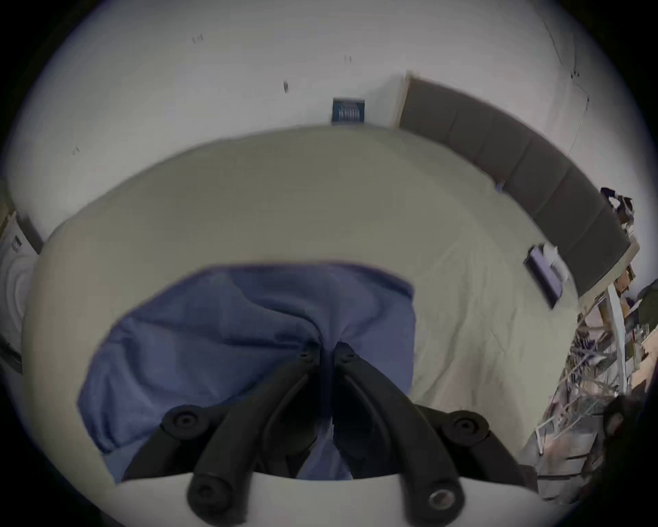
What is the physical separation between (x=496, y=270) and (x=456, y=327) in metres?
0.18

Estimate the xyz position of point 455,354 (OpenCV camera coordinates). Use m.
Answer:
(0.158, 0.113, 0.192)

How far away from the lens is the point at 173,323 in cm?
14.7

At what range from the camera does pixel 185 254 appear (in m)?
0.24

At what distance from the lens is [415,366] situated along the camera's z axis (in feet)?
0.61

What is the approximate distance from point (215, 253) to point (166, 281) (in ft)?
0.28

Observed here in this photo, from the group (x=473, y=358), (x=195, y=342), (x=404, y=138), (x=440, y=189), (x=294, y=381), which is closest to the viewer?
(x=294, y=381)

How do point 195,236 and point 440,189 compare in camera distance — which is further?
point 440,189

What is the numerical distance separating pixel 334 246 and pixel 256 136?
57.3 cm

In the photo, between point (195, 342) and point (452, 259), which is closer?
point (195, 342)

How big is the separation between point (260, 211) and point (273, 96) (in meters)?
0.66

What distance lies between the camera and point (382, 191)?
369 mm

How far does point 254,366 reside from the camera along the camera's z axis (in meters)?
0.13

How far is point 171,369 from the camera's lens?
12.4cm

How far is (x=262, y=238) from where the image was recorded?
271mm

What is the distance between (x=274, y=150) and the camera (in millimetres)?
467

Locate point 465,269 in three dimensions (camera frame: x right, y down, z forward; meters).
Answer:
(0.226, 0.008, 0.271)

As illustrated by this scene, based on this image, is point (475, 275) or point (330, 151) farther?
point (330, 151)

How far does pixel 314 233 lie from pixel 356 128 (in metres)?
0.62

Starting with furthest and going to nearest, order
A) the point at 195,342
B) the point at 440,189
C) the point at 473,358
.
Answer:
1. the point at 440,189
2. the point at 473,358
3. the point at 195,342

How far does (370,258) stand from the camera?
266mm

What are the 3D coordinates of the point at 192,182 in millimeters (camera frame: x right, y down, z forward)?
(-328, -196, 362)

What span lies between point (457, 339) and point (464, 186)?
1.450 ft
